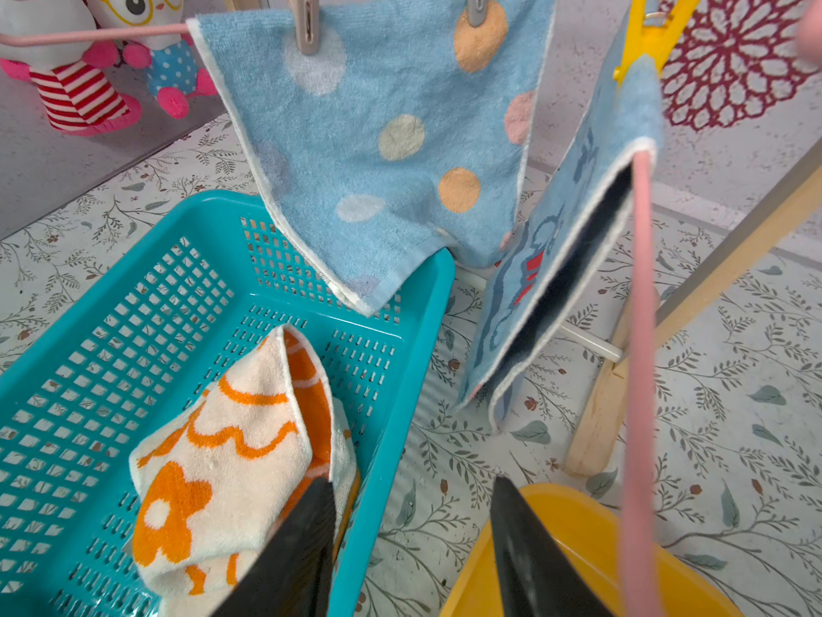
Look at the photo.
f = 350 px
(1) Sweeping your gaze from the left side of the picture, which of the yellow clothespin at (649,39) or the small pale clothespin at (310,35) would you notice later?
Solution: the yellow clothespin
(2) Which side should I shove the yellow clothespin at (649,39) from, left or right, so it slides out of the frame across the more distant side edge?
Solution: right
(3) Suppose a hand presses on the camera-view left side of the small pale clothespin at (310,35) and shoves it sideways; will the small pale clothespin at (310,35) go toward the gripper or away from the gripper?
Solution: toward the gripper
